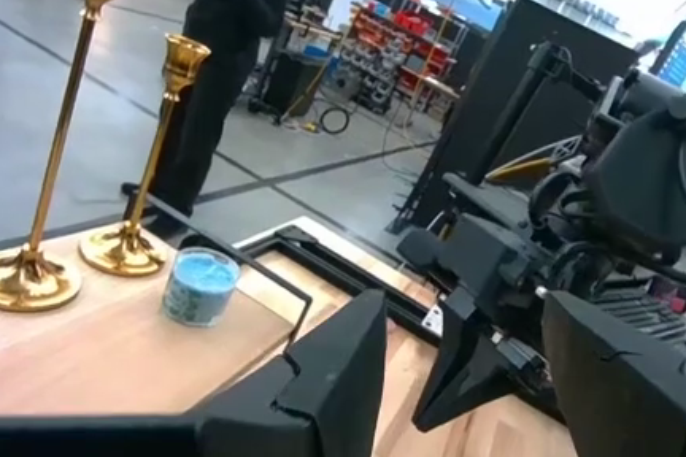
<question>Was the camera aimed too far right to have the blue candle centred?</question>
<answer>yes</answer>
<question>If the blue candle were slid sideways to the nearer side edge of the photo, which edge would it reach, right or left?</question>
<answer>left</answer>
